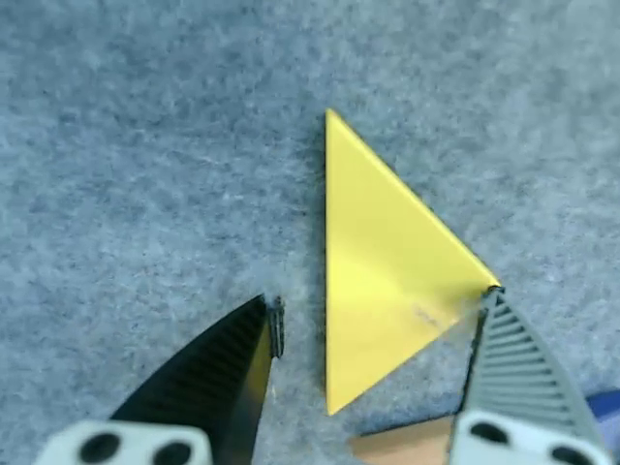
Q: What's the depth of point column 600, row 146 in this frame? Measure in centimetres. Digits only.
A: 10.7
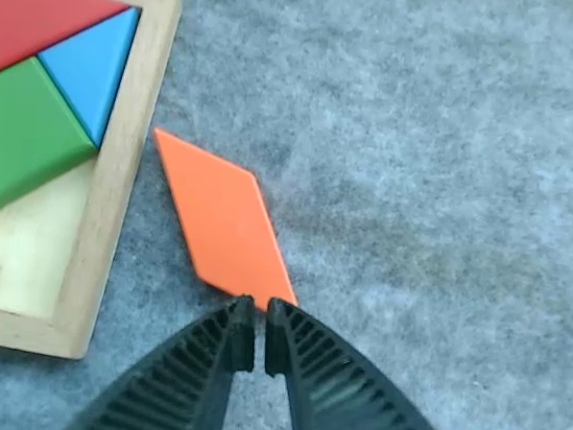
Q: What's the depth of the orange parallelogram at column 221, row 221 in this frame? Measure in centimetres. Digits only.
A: 13.8
